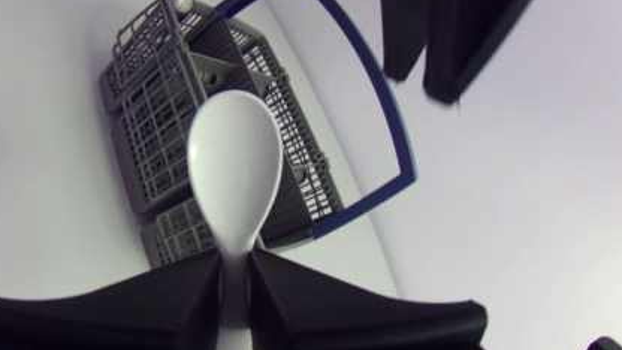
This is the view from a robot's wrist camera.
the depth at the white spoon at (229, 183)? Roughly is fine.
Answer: The depth of the white spoon at (229, 183) is 9cm.
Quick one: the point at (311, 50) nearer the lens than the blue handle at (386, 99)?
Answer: No.
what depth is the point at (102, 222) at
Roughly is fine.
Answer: The z-distance from the camera to the point at (102, 222) is 23cm.
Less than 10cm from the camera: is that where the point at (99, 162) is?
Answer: No.
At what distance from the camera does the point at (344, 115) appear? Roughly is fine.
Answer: The camera is separated from the point at (344, 115) by 79cm.
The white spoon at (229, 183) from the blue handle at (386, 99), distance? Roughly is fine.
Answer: The direct distance between the white spoon at (229, 183) and the blue handle at (386, 99) works out to 16cm.
